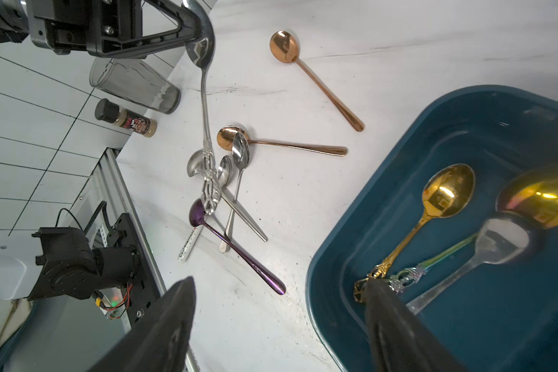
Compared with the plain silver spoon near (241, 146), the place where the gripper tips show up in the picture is lower.
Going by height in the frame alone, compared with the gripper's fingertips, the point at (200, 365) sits lower.
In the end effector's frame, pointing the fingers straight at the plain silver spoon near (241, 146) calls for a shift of 5.9 centimeters to the left and 6.8 centimeters down.
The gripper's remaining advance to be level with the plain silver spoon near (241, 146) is 27.6 centimeters.
